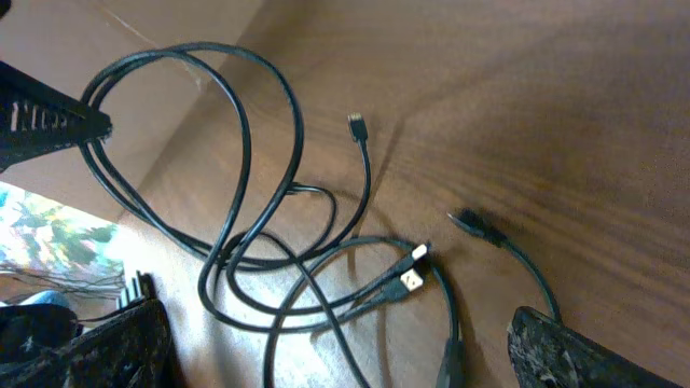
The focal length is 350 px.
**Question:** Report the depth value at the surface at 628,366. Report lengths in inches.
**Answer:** Roughly 2.5 in.

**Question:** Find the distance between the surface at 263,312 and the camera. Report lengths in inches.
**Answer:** Roughly 13.7 in.

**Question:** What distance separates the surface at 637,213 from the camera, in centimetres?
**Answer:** Roughly 18.7 cm.

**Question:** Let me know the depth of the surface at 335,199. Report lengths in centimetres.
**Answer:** Roughly 35.3 cm.

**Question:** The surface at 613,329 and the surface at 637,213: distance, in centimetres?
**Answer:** Roughly 6.3 cm.

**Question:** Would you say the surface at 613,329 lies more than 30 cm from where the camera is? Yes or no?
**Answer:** No.

